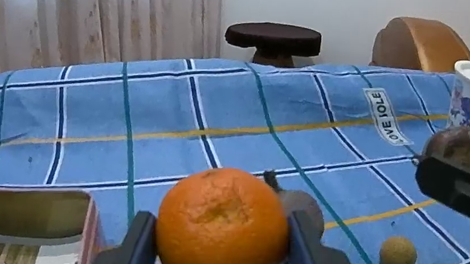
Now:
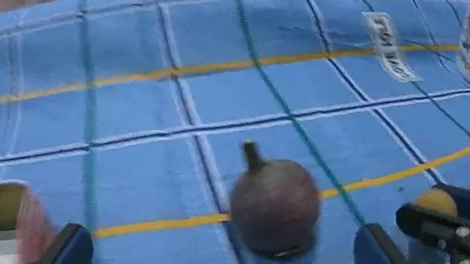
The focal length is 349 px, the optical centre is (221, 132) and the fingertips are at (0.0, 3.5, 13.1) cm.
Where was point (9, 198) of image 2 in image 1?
[67, 209]
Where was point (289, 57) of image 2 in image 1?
[299, 125]
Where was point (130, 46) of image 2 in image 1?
[165, 108]
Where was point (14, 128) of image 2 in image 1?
[57, 164]
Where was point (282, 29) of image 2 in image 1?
[293, 102]
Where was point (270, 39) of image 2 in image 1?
[283, 110]
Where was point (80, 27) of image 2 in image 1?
[121, 87]
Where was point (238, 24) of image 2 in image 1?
[257, 96]
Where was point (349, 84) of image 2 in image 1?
[349, 147]
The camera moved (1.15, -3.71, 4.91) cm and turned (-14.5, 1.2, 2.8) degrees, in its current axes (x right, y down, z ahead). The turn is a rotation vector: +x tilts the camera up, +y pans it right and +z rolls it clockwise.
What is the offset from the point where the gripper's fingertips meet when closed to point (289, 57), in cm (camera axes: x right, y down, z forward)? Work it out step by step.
Same point in image 1: (299, 125)
Lens distortion: too large to triangulate
Depth by eye ≈ 33.2 cm
Right of the camera ≈ 6.7 cm
Down from the camera ≈ -7.3 cm
From the fingertips = (right, down, depth) - fingertips = (6.7, -7.3, 33.2) - (0.0, 3.5, 13.1) = (6.7, -10.8, 20.1) cm
If I closed now, would that point be between the fingertips? no
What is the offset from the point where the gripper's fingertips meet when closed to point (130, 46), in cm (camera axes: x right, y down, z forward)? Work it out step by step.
Same point in image 1: (165, 108)
Lens distortion: too large to triangulate
Depth by eye ≈ 31.3 cm
Right of the camera ≈ -8.5 cm
Down from the camera ≈ -8.0 cm
From the fingertips = (right, down, depth) - fingertips = (-8.5, -8.0, 31.3) - (0.0, 3.5, 13.1) = (-8.5, -11.5, 18.2) cm
If I closed now, would that point be between the fingertips? no
